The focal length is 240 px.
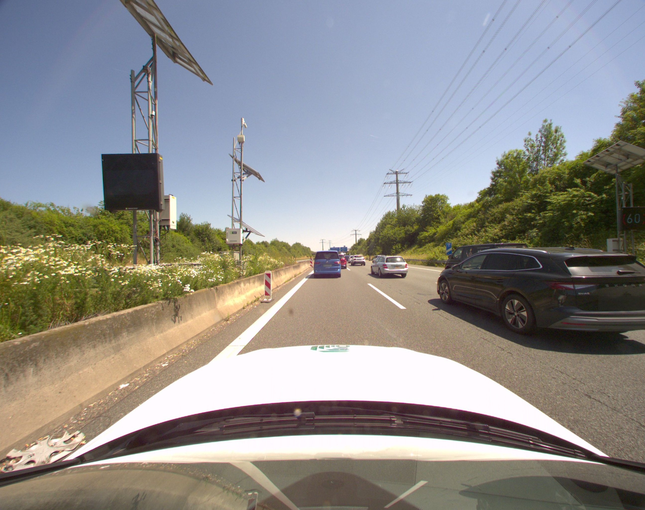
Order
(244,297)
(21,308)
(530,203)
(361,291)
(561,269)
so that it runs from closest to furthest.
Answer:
(21,308) → (561,269) → (244,297) → (361,291) → (530,203)

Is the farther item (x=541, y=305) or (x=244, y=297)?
(x=244, y=297)

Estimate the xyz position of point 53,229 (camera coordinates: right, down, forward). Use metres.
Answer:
(-27.53, -2.34, 24.33)

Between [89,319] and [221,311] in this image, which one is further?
[221,311]

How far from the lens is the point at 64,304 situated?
9.75 ft

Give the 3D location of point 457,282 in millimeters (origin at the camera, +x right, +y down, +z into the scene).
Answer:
(3495, 765, 6473)

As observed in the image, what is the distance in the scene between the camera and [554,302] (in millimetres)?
3838

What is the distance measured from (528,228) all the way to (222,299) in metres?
25.1

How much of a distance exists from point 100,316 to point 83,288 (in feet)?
1.55

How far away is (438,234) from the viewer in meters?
41.1

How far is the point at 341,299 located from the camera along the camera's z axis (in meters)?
8.19

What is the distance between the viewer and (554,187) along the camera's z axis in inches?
816

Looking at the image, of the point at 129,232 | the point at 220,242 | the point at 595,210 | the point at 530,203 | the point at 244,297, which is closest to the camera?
the point at 244,297

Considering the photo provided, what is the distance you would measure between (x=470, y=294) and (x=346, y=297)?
3878 millimetres

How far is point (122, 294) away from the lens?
359 cm

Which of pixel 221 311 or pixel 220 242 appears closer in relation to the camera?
pixel 221 311

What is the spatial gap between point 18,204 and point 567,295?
127ft

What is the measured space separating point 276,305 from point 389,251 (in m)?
57.5

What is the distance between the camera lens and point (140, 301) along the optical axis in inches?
154

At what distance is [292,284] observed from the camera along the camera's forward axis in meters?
13.0

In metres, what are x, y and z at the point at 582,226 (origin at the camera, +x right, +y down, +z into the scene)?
(17.54, -1.80, 16.56)

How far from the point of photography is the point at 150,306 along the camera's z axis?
3.63 meters

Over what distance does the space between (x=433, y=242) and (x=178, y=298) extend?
141 ft
